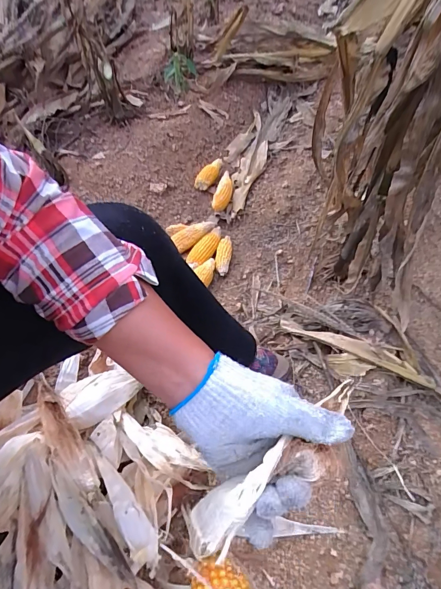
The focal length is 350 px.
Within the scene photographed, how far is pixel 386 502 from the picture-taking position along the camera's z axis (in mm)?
627

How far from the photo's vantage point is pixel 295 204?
0.97 meters

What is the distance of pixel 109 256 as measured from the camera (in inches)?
11.41

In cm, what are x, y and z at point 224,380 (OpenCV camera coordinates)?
(0.3, 6.5, 27.0)

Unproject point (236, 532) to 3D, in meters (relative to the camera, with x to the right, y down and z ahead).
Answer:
(0.012, 0.176, 0.262)

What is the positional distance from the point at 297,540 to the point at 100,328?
0.52 m

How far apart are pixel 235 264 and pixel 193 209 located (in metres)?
0.23

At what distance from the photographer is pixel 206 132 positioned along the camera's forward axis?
1.12 meters

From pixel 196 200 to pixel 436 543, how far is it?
3.050 feet

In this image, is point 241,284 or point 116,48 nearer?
point 241,284

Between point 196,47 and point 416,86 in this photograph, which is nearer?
point 416,86

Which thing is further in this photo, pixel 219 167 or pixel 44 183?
pixel 219 167

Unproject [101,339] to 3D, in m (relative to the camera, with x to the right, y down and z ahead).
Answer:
(-0.095, 0.036, 0.283)

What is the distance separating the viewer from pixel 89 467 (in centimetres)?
58.1

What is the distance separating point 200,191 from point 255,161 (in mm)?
222

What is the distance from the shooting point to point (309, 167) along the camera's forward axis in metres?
1.03

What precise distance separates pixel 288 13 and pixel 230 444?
1764 mm

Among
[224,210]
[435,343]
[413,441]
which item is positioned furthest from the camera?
[224,210]

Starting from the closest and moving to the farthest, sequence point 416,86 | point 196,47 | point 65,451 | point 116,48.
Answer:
point 416,86 → point 65,451 → point 196,47 → point 116,48

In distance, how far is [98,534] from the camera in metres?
0.53

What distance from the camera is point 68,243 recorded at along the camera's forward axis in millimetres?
277

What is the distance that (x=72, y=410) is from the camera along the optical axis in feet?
2.05

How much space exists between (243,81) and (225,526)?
132.5 centimetres
